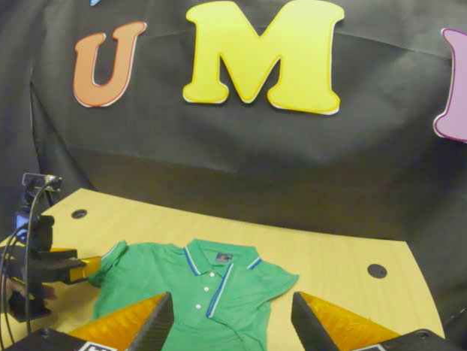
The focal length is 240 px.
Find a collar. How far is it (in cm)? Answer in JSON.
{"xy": [201, 251], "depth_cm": 52.3}
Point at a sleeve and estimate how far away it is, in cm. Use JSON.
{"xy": [108, 260], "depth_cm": 44.8}
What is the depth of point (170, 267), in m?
0.467
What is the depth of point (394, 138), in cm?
41.1
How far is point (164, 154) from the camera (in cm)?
58.7
